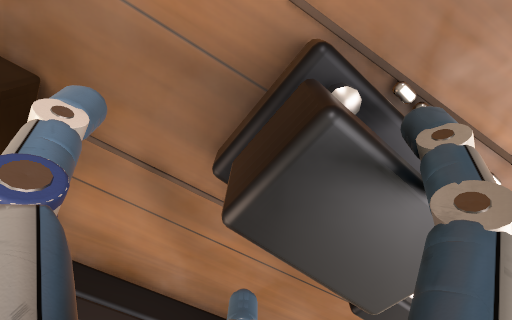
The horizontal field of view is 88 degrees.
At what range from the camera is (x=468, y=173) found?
0.240 feet

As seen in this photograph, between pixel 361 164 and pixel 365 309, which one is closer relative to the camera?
pixel 361 164

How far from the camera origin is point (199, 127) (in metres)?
0.163

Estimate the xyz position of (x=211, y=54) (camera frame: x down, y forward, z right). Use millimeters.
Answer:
(-57, 143, -24)

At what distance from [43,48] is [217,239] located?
0.161 m

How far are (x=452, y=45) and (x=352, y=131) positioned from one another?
0.107 m

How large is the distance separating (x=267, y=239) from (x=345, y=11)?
0.116 meters

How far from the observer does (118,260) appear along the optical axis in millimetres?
220

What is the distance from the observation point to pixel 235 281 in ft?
0.749

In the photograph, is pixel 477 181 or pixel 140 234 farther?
pixel 140 234

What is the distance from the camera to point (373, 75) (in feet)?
0.480

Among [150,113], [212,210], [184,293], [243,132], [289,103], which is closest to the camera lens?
[289,103]

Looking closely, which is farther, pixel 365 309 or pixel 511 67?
pixel 511 67

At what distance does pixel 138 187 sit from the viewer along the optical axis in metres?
0.185

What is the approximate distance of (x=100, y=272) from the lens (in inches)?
8.75

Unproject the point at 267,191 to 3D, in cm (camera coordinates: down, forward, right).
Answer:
(1.1, 9.0, 0.4)

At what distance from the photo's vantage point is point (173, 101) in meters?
0.156

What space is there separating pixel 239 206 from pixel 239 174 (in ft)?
0.065

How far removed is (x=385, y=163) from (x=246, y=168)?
0.167 feet

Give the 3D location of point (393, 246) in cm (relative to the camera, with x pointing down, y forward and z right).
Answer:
(3.3, 10.0, 5.2)

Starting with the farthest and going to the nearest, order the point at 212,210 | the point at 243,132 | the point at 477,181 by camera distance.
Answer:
the point at 212,210, the point at 243,132, the point at 477,181

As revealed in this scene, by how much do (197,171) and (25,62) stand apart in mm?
112

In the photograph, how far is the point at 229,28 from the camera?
0.450 ft
